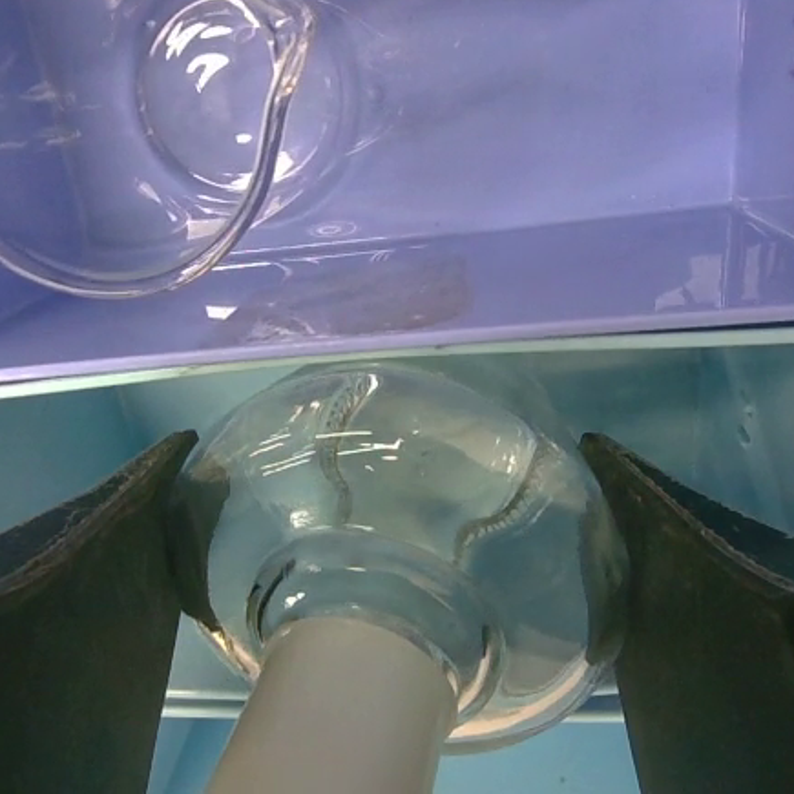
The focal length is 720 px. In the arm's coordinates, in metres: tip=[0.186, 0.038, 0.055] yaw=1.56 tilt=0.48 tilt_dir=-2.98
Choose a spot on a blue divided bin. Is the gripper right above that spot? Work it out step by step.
Blue divided bin: at (690, 123)
Spot straight below the gripper: (392, 457)
Gap right in the picture ~ 0.063 m
Gap up in the picture ~ 0.064 m
Picture right, in the arm's axes = (cos(yaw), sin(yaw)) = (cos(1.56), sin(1.56)) = (0.011, 1.000)
Picture up, in the arm's axes = (-sin(yaw), cos(yaw)) = (-1.000, 0.011)
Move = gap right * picture right + gap up * picture up = 0.063 * (0.011, 1.000) + 0.064 * (-1.000, 0.011) = (-0.063, 0.064) m
Goal = tip + move = (0.186, 0.038) + (-0.063, 0.064) = (0.123, 0.102) m
Distance to move = sqrt((-0.063)**2 + 0.064**2) = 0.090 m
Lined up (within 0.02 m)? 0.090 >= 0.02, so no
